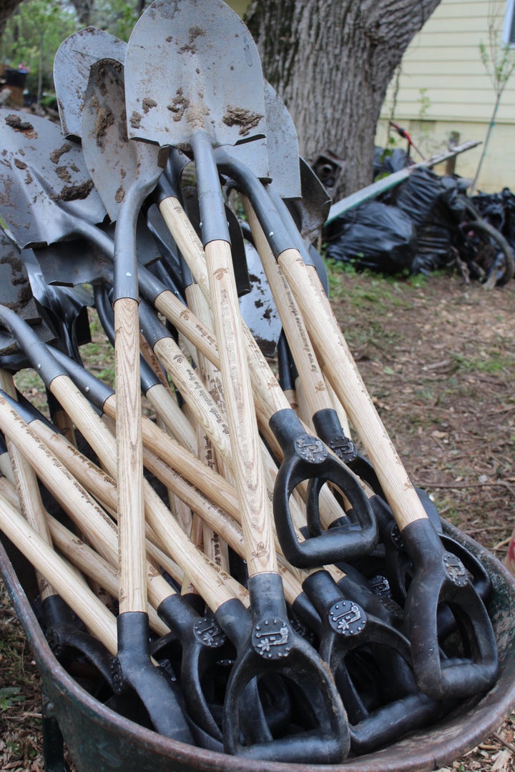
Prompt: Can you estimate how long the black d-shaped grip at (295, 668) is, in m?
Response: 0.21

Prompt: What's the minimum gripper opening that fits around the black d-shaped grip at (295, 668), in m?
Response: 0.12

